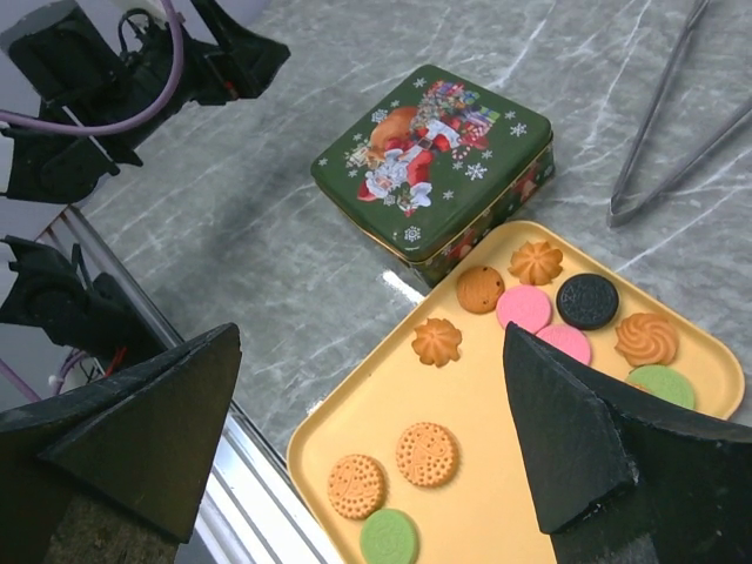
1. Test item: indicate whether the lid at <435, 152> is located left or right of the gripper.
right
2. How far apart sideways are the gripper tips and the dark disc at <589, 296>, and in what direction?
right by 16.5 centimetres
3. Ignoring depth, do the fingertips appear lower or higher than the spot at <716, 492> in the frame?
higher
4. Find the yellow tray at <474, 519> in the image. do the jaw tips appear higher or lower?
higher
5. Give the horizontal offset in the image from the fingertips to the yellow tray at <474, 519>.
right by 7.1 centimetres
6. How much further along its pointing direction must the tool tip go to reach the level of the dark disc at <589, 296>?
~14.1 centimetres
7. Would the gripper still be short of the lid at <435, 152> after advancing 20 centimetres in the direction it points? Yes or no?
yes
